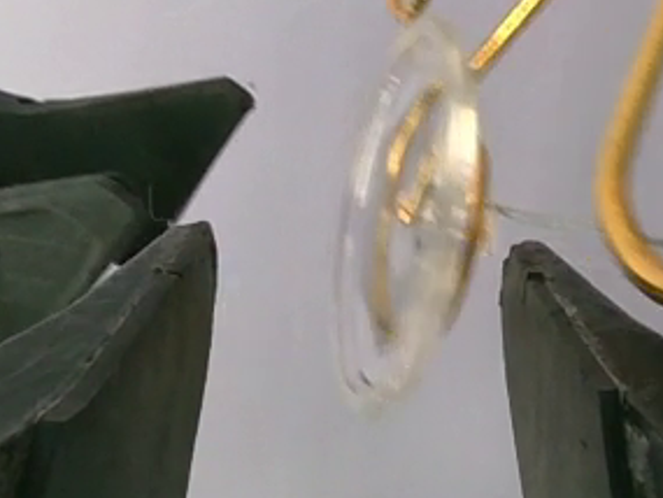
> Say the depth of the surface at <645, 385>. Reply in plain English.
Its depth is about 9.0 cm.
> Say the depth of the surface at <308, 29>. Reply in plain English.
Its depth is about 66.4 cm.
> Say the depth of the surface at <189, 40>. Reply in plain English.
Its depth is about 65.6 cm.
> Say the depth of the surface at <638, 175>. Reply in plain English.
Its depth is about 71.4 cm.
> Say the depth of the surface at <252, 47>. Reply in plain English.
Its depth is about 66.3 cm.
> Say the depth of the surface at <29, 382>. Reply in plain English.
Its depth is about 9.2 cm.
